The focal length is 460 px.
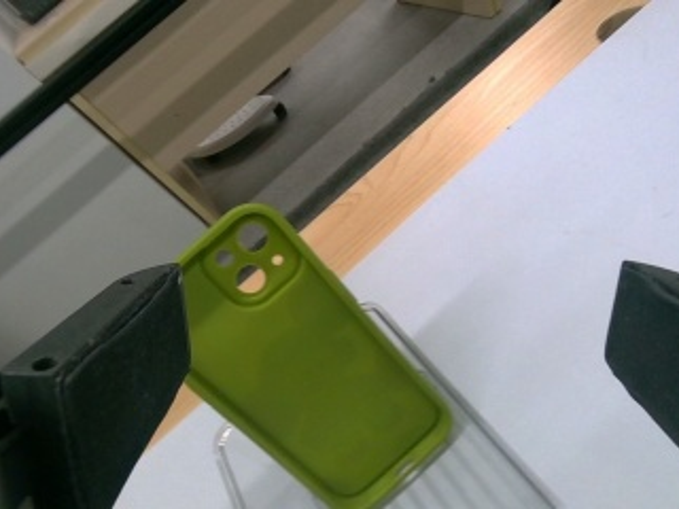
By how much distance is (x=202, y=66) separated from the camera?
121.7 cm

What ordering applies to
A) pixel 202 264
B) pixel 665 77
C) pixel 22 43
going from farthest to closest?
pixel 22 43
pixel 665 77
pixel 202 264

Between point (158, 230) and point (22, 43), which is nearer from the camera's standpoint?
point (22, 43)

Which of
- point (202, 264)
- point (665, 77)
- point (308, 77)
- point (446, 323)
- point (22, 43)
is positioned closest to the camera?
point (202, 264)

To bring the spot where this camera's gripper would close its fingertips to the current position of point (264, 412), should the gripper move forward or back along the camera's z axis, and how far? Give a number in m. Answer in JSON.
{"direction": "forward", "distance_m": 0.099}

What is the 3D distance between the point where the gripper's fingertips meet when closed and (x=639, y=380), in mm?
56

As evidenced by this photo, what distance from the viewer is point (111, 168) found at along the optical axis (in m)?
1.201

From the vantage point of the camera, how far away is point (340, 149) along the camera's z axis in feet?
5.095

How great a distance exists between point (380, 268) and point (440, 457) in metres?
0.133

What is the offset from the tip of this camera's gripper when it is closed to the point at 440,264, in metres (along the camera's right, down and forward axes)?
(0.055, -0.001, 0.188)

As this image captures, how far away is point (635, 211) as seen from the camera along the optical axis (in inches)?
10.08

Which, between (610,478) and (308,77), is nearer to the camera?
(610,478)

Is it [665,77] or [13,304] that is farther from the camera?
[13,304]

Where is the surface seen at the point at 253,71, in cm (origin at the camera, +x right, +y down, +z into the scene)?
(-23.9, -51.3, 128.6)

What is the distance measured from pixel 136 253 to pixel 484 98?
1201mm

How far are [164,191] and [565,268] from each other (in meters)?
1.230

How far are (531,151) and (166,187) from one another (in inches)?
46.55

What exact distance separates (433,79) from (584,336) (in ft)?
4.730

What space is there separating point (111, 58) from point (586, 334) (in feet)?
2.927

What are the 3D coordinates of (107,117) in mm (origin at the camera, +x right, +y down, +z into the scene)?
(-587, -346, 1167)

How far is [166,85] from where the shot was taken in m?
1.198

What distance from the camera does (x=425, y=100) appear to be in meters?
1.478

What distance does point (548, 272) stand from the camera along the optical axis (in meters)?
0.261

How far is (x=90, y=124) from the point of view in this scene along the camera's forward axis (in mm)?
1137

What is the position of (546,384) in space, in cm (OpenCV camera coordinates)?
(10.4, 6.5, 22.8)

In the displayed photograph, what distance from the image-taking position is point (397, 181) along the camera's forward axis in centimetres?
39.6

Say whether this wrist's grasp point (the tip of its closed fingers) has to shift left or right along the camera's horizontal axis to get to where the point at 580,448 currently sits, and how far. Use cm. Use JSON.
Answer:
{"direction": "right", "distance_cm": 9.8}
